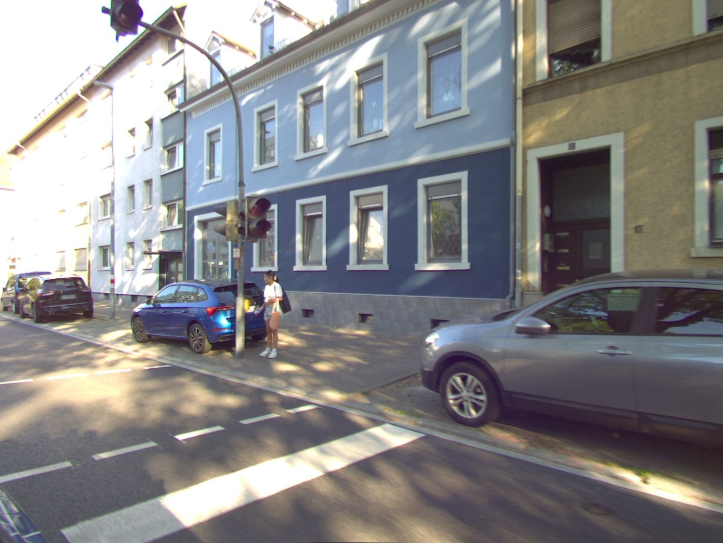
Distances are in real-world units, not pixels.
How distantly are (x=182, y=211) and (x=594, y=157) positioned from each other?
1517 cm

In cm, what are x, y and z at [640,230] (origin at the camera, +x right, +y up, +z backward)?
(471, 68, -772)

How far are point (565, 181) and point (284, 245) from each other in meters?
8.13

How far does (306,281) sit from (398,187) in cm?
413

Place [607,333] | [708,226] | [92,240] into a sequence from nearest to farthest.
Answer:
[607,333] < [708,226] < [92,240]

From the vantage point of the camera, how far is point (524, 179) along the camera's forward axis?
9.05m

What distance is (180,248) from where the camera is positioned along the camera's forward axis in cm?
1866

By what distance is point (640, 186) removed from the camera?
7.73 m

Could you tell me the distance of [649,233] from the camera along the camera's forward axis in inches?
301

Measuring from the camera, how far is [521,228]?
29.6 feet

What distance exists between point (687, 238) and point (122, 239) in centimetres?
2335

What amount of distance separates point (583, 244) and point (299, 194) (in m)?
7.97

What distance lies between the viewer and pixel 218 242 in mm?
17020

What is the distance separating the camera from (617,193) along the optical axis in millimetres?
7962

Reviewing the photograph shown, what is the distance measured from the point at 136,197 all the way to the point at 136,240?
198cm

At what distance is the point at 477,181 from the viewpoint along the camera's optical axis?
9.74 m

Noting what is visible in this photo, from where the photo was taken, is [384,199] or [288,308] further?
[384,199]

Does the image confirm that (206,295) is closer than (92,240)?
Yes

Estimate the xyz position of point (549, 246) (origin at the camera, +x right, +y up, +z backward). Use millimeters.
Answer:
(3732, 489, -9053)

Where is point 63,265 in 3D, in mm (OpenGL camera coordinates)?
(-20037, 391, -29887)

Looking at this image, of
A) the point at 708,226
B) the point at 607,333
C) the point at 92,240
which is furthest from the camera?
the point at 92,240

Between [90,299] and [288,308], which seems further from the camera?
[90,299]

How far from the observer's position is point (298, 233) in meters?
13.6
